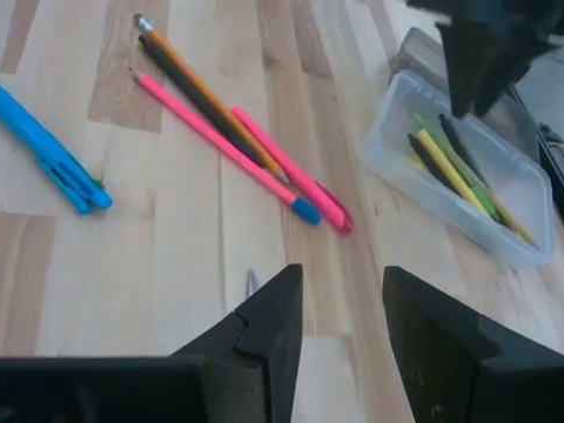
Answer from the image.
### From the camera, how far is the thin pink pencil at (196,118)? Answer in a sentence.
Measured from the camera, the thin pink pencil at (196,118) is 29 cm away.

### Using depth, how far is the blue marker at (19,112) from the surface at (401,342)? Answer in a sentence.
Measured in 3D, the distance from the blue marker at (19,112) to the surface at (401,342) is 25 cm.

### Find the real distance, not the image one, between the dark pen at (189,89) and the pink pen at (289,165). Answer in a sentence.
The dark pen at (189,89) and the pink pen at (289,165) sit about 10 cm from each other.

### Range to the dark pen at (189,89)? Answer in a sentence.
The image puts the dark pen at (189,89) at a depth of 31 cm.

### How far is the blue marker at (19,112) from me, looking through this camera? Answer in a sentence.
The image puts the blue marker at (19,112) at a depth of 23 cm.

### What distance is the pink pen at (289,165) from the camera at? Answer in a sentence.
The camera depth at the pink pen at (289,165) is 31 cm.

### For this image, determine the depth of the orange pencil at (173,59). Answer in a sentence.
From the lens, the orange pencil at (173,59) is about 31 cm away.

### Is the surface at (165,208) or the surface at (401,342) the nearer one? Answer in a sentence.
For the surface at (165,208) versus the surface at (401,342), closer to the camera is the surface at (401,342).

